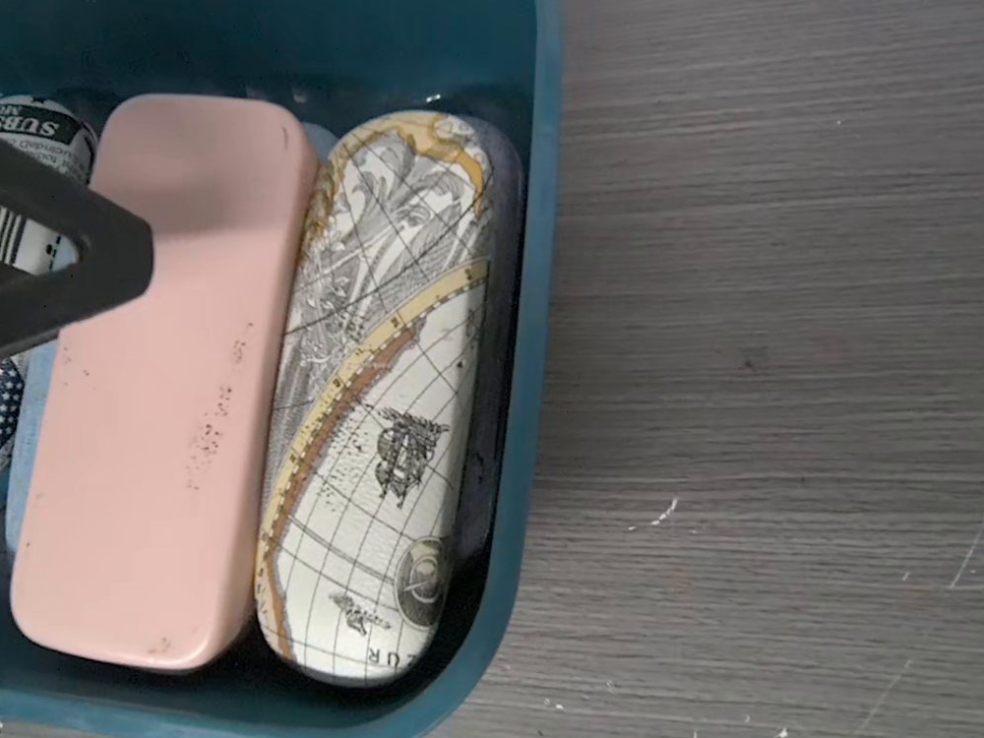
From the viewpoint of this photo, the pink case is 19.2 cm away.
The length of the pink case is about 16.6 cm.
